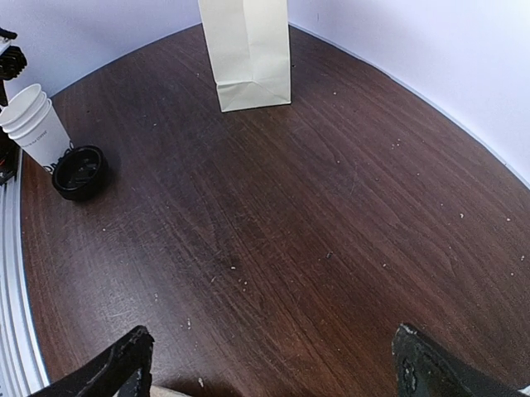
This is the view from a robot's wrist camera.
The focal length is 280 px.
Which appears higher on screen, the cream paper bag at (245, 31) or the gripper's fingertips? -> The cream paper bag at (245, 31) is higher in the photo.
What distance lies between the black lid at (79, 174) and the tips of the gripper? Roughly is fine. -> The black lid at (79, 174) is 41 cm away.
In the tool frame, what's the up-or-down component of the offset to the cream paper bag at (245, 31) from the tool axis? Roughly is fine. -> You need 16 cm up.
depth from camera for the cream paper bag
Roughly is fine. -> It's 32 cm away.
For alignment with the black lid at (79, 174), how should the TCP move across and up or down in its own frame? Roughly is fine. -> Go 29 cm left and 3 cm down.
